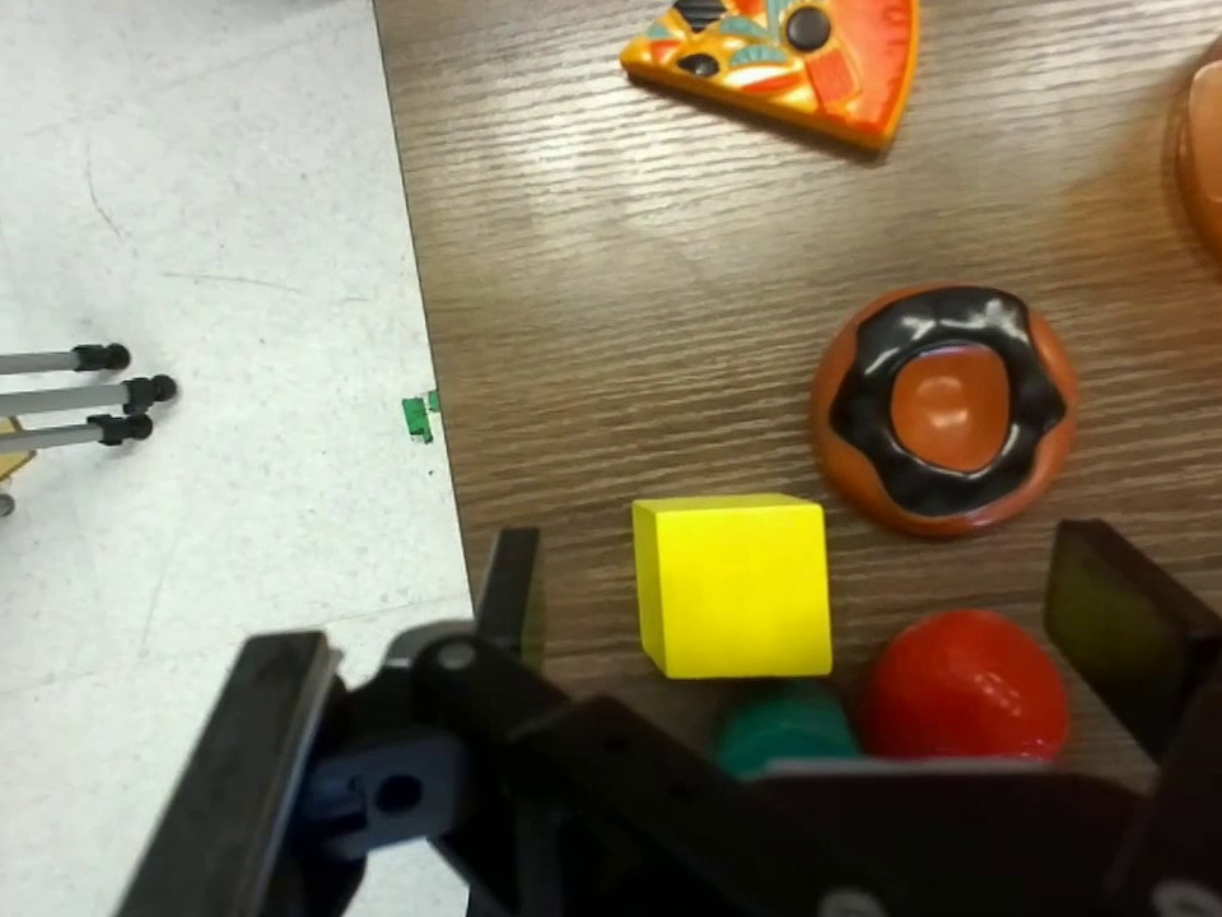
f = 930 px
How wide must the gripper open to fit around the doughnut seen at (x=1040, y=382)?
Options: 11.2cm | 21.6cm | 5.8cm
5.8cm
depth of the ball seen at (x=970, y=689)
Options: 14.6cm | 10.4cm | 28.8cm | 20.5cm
20.5cm
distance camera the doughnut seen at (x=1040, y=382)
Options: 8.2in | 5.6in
8.2in
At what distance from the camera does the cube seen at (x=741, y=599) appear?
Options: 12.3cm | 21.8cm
21.8cm
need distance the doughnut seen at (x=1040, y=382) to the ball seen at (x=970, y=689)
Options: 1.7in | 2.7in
2.7in
